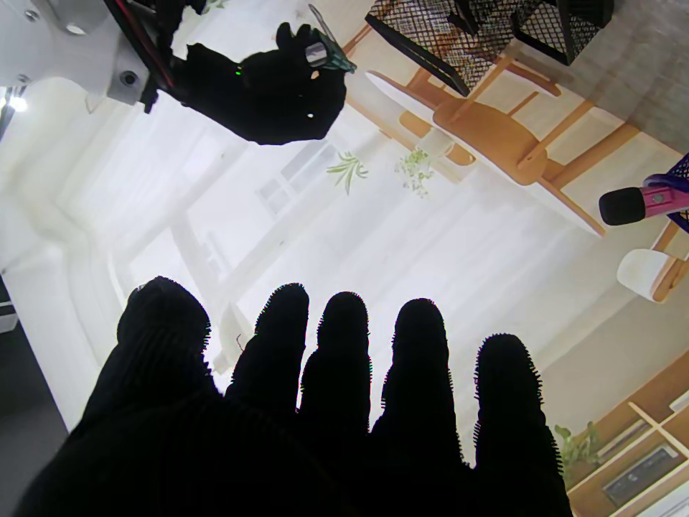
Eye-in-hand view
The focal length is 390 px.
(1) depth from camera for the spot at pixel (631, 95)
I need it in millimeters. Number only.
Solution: 383
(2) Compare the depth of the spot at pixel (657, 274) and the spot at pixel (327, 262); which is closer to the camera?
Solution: spot at pixel (657, 274)
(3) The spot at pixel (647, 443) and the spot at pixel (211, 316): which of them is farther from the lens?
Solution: spot at pixel (211, 316)
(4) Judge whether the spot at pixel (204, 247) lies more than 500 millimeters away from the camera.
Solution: Yes
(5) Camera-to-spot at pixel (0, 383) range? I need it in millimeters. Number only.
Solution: 2476
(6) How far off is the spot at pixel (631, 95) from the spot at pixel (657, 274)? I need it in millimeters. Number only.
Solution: 179
